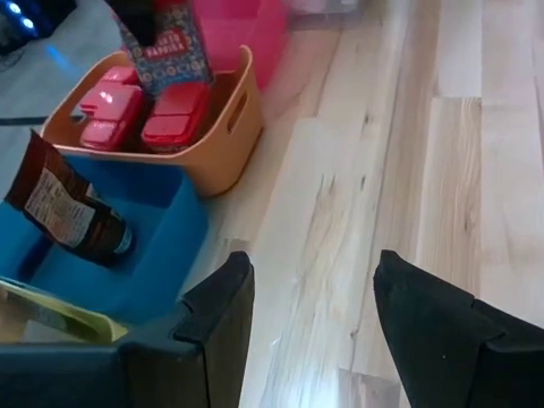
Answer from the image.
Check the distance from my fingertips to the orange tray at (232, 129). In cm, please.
25.4 cm
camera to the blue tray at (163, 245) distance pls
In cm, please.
28.1 cm
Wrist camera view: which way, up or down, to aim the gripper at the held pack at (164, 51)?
up
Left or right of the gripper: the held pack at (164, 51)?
left
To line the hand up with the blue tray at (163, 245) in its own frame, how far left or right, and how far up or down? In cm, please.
left 9.8 cm; down 6.8 cm
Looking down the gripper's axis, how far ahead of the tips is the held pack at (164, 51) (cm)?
25.3 cm
